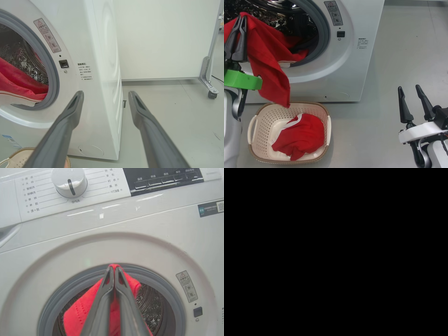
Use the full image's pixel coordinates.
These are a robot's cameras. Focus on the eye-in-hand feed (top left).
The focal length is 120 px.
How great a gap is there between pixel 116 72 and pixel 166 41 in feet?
1.530

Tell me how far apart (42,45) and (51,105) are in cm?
19.4

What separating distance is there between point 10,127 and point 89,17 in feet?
1.769

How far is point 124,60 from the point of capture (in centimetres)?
85.8

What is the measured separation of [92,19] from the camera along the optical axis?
0.217 m

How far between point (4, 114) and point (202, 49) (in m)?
1.100

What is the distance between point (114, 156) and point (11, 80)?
1.426 ft

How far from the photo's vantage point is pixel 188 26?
0.697 metres

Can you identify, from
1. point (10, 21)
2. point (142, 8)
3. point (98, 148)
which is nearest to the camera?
point (10, 21)

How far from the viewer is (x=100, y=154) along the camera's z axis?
453 millimetres

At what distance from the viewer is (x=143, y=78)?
0.927 meters

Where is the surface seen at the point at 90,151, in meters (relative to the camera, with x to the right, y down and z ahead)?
(-0.086, 0.272, 0.451)

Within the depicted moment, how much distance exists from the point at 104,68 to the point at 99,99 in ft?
0.260

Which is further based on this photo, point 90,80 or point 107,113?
point 107,113

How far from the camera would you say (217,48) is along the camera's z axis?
4.658 ft

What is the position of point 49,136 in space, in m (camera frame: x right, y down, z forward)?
(-0.034, 0.029, 0.059)

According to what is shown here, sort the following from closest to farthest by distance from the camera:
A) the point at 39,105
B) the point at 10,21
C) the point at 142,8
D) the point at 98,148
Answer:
the point at 10,21 → the point at 39,105 → the point at 98,148 → the point at 142,8

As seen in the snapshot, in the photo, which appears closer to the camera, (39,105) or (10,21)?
(10,21)

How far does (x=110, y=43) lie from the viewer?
0.399 m

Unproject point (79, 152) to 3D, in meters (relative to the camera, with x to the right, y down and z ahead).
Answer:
(-0.136, 0.288, 0.467)

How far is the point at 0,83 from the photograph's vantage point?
25.2 centimetres

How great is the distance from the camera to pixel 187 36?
0.727 meters

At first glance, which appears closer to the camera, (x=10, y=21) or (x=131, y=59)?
(x=10, y=21)
